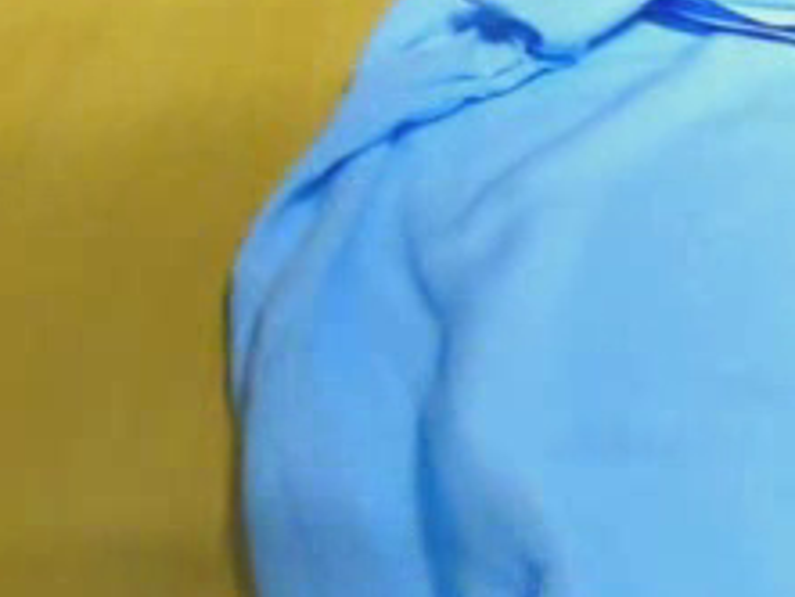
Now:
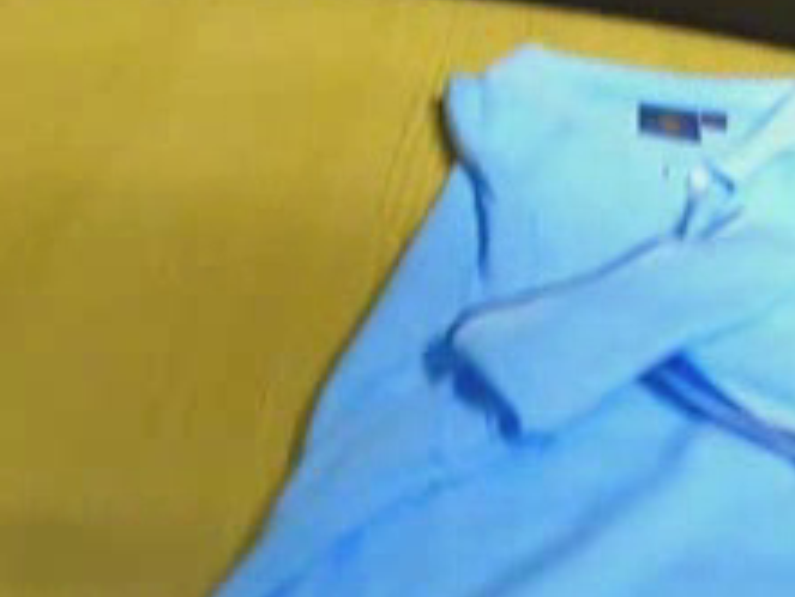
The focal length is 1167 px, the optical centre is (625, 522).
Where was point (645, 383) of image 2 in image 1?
[652, 13]
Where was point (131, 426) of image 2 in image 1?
[194, 121]
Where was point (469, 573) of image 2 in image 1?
[520, 140]
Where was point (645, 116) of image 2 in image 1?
out of view
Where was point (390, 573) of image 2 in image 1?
[447, 152]
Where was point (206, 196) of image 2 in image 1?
out of view
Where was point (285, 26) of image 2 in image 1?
out of view
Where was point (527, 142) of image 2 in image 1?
out of view
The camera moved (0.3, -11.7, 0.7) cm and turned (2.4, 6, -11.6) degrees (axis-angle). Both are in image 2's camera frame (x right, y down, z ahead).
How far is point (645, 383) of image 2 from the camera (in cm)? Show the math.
In image 1: (652, 13)
Lens distortion: too large to triangulate
Depth ≈ 33.3 cm
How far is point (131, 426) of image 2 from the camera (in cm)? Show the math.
In image 1: (194, 121)
Lens distortion: too large to triangulate
Depth ≈ 29.1 cm
